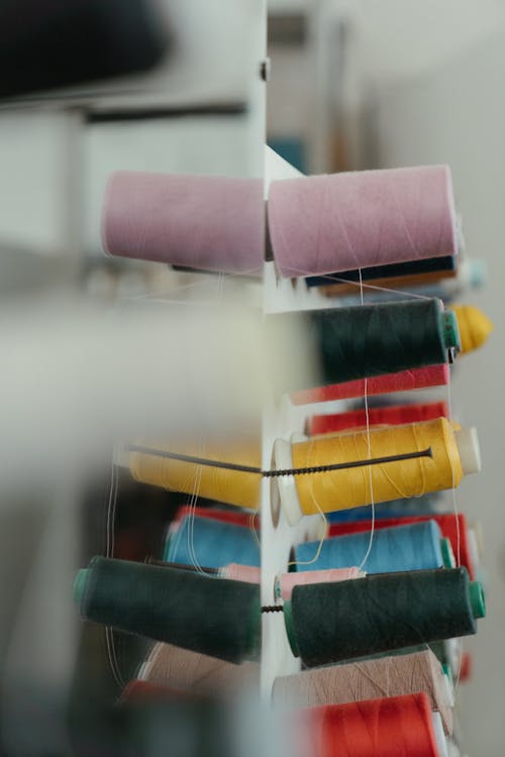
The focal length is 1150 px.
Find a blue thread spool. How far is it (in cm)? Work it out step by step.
Pixel: (381, 553)
Edge pixels: (294, 557), (443, 545)
Apparent size = sqrt((443 - 294)^2 + (557 - 545)^2) = 149 px
Actual size: about 9.7 cm
Depth = focal length * actual size / apparent size = 1150 * 9.7 / 149 = 74.9 cm
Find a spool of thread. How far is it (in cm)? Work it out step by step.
Pixel: (373, 476)
Edge pixels: (274, 484), (478, 448)
Apparent size = sqrt((478 - 274)^2 + (484 - 448)^2) = 207 px
Actual size: about 12.8 cm
Depth = focal length * actual size / apparent size = 1150 * 12.8 / 207 = 71.1 cm
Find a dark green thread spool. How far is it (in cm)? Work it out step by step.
Pixel: (381, 614)
Edge pixels: (286, 628), (482, 598)
Apparent size = sqrt((482 - 286)^2 + (628 - 598)^2) = 198 px
Actual size: about 11.0 cm
Depth = focal length * actual size / apparent size = 1150 * 11.0 / 198 = 63.9 cm
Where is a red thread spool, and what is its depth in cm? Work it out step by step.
Pixel: (376, 385)
Edge pixels: (291, 399), (448, 372)
Apparent size = sqrt((448 - 291)^2 + (399 - 372)^2) = 159 px
Actual size: about 9.9 cm
Depth = focal length * actual size / apparent size = 1150 * 9.9 / 159 = 71.6 cm
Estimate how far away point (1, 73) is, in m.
0.638
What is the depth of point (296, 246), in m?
0.674
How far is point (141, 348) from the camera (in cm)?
66.2
